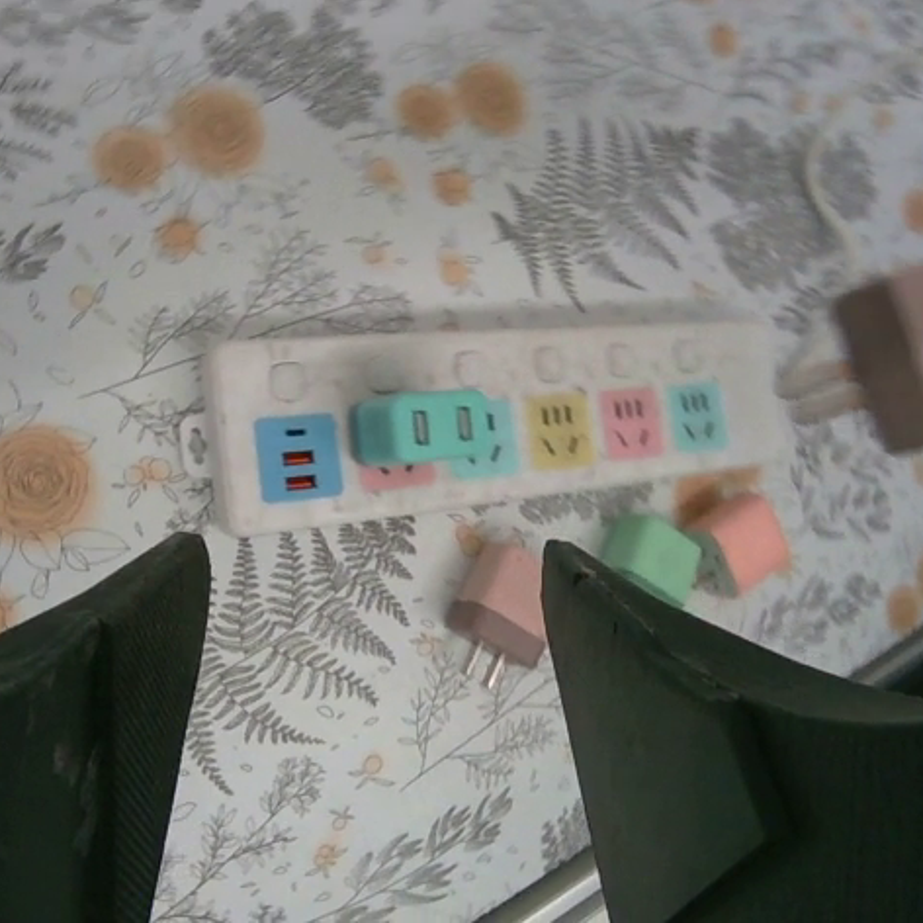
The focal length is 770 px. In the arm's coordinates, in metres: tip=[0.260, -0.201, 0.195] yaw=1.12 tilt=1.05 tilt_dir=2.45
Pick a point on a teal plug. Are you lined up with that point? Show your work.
Teal plug: pixel (401, 429)
Spot straight below the gripper: (212, 555)
Offset right in the picture ≈ 0.054 m
Offset up in the picture ≈ 0.044 m
Picture right, in the arm's axes = (cos(yaw), sin(yaw)) = (cos(1.12), sin(1.12)) = (0.436, 0.900)
Picture up, in the arm's axes = (-sin(yaw), cos(yaw)) = (-0.900, 0.436)
Move = offset right · picture right + offset up · picture up = 0.054 · (0.436, 0.900) + 0.044 · (-0.900, 0.436) = (-0.016, 0.068) m
Target = tip + move = (0.260, -0.201) + (-0.016, 0.068) = (0.244, -0.133) m
Length of the move = √((-0.016)² + 0.068²) = 0.070 m
Lined up (within 0.02 m)? 0.070 ≥ 0.02, so no
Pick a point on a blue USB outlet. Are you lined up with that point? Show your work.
Blue USB outlet: pixel (697, 413)
Spot straight below the gripper: (212, 555)
Offset right in the picture ≈ 0.236 m
Offset up in the picture ≈ 0.070 m
Picture right, in the arm's axes = (cos(yaw), sin(yaw)) = (cos(1.12), sin(1.12)) = (0.436, 0.900)
Picture up, in the arm's axes = (-sin(yaw), cos(yaw)) = (-0.900, 0.436)
Move = offset right · picture right + offset up · picture up = 0.236 · (0.436, 0.900) + 0.070 · (-0.900, 0.436) = (0.040, 0.243) m
Target = tip + move = (0.260, -0.201) + (0.040, 0.243) = (0.300, 0.042) m
Length of the move = √(0.040² + 0.243²) = 0.246 m
Lined up (within 0.02 m)? 0.246 ≥ 0.02, so no
